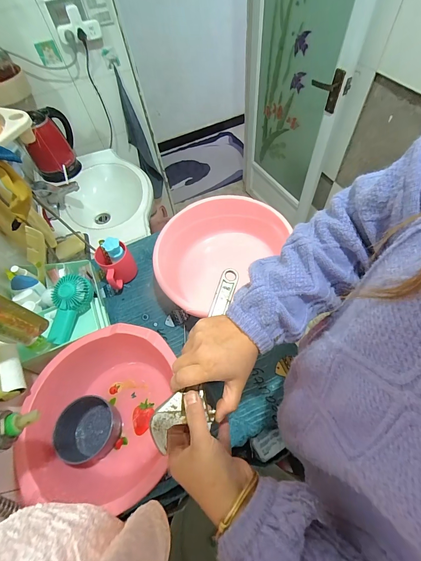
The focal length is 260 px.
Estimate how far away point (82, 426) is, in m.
0.47
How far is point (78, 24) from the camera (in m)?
0.92
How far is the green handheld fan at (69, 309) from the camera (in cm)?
55.4
